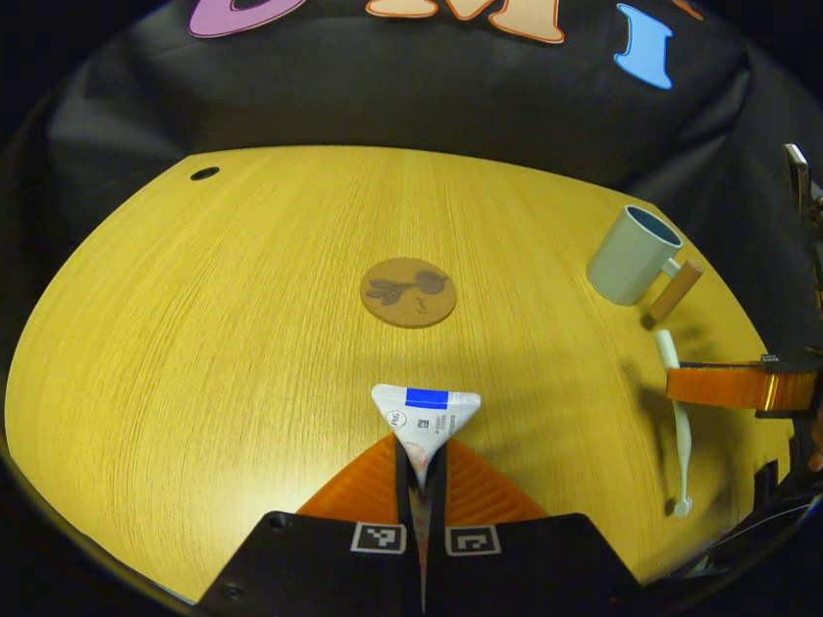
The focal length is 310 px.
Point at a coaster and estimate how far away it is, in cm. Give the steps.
Location: (408, 293)
Opposite edges: (360, 292), (455, 292)
Span in pixels = 455 - 360 = 95 px
Physical span ≈ 8.1 cm
Distance from the camera = focal length * physical span / span in pixels = 310 * 8.1 / 95 = 26.4 cm
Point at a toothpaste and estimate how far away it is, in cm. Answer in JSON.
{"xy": [425, 413], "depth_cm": 13.3}
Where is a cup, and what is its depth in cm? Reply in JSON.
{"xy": [635, 256], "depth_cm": 25.7}
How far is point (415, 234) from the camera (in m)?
0.328
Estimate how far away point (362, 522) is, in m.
0.073
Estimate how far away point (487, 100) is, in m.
0.419
